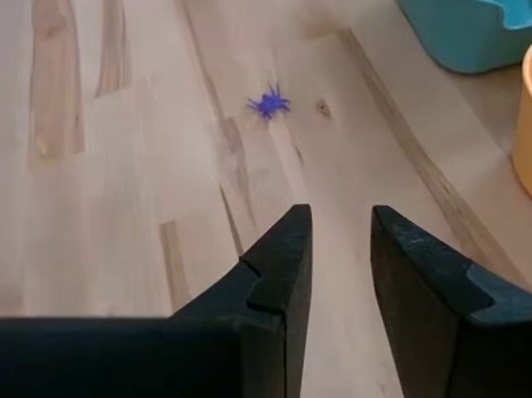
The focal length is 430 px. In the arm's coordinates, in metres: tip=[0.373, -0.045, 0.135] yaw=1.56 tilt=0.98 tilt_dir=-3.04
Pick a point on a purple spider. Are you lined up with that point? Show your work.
Purple spider: at (272, 102)
Going straight down, the gripper lands at: (372, 344)
Offset right in the picture ≈ -0.059 m
Offset up in the picture ≈ 0.164 m
Picture right, in the arm's axes = (cos(yaw), sin(yaw)) = (cos(1.56), sin(1.56)) = (0.011, 1.000)
Picture up, in the arm's axes = (-sin(yaw), cos(yaw)) = (-1.000, 0.011)
Move = offset right × picture right + offset up × picture up = -0.059 × (0.011, 1.000) + 0.164 × (-1.000, 0.011) = (-0.165, -0.057) m
Goal = tip + move = (0.373, -0.045) + (-0.165, -0.057) = (0.208, -0.102) m
Distance to move = √((-0.165)² + (-0.057)²) = 0.175 m
Lined up (within 0.02 m)? 0.175 ≥ 0.02, so no
